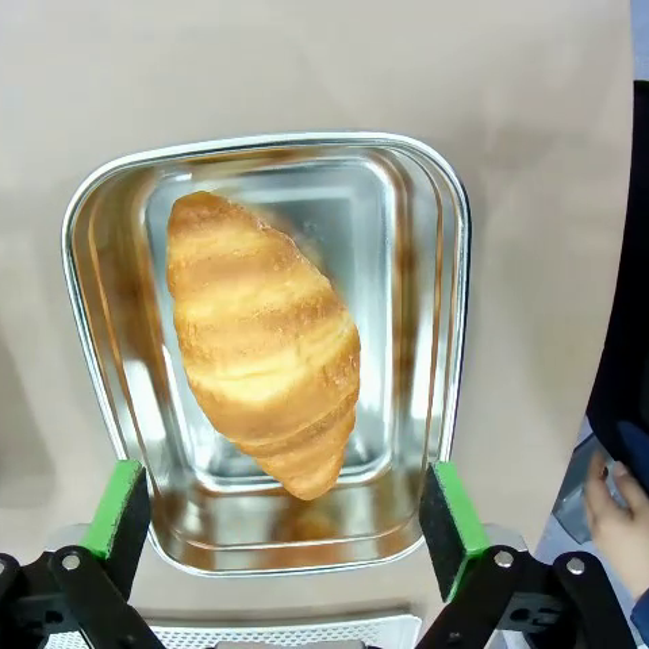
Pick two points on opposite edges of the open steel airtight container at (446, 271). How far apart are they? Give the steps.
Real size ~ 12.8 cm
Opposite edges: (88, 367), (464, 343)
Apparent size = sqrt((464 - 88)**2 + (367 - 343)**2) = 377 px
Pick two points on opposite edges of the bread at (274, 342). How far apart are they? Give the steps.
Real size ~ 6.7 cm
Opposite edges: (181, 361), (356, 326)
Apparent size = sqrt((356 - 181)**2 + (361 - 326)**2) = 178 px
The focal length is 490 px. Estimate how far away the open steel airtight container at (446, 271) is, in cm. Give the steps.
Depth = focal length * real size / apparent size = 490 * 12.8 / 377 = 16.6 cm
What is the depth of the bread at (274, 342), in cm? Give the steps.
Depth = focal length * real size / apparent size = 490 * 6.7 / 178 = 18.4 cm
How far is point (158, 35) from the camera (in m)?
0.163
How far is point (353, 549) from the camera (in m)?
0.214
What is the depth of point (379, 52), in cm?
16.8
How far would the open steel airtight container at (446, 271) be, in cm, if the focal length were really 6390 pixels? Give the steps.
Depth = focal length * real size / apparent size = 6390 * 12.8 / 377 = 217.0 cm
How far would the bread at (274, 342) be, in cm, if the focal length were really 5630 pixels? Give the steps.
Depth = focal length * real size / apparent size = 5630 * 6.7 / 178 = 211.9 cm
